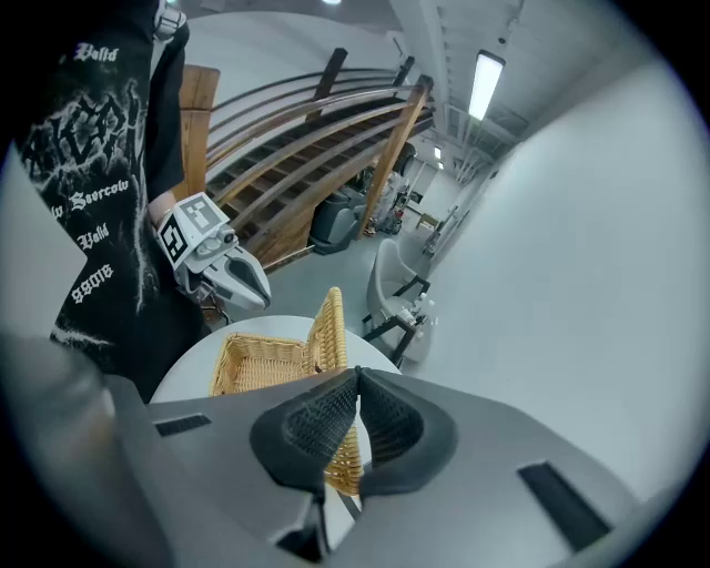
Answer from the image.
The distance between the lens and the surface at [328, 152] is 105.2 centimetres.
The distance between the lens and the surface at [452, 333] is 81.1 centimetres.
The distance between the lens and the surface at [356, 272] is 206.7 centimetres.
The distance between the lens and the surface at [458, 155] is 307.4 centimetres.
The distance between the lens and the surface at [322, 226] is 176.2 centimetres.
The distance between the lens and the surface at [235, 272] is 23.1 centimetres.
